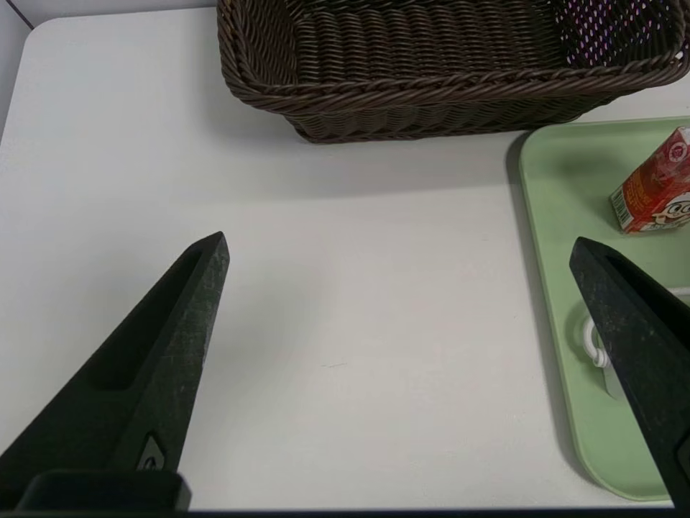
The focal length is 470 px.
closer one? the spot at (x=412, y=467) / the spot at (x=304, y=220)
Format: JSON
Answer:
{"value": "spot at (x=412, y=467)"}
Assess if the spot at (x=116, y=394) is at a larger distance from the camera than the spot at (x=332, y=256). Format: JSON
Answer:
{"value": false}
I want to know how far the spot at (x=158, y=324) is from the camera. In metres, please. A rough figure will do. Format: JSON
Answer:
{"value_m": 0.09}
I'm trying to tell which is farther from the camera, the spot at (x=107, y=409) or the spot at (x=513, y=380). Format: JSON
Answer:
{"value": "spot at (x=513, y=380)"}
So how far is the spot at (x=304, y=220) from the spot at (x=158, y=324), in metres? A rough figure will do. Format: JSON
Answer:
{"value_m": 0.27}
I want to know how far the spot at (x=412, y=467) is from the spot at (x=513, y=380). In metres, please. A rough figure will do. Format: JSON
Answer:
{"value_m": 0.09}
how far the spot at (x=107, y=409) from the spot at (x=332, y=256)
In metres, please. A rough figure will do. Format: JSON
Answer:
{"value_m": 0.28}
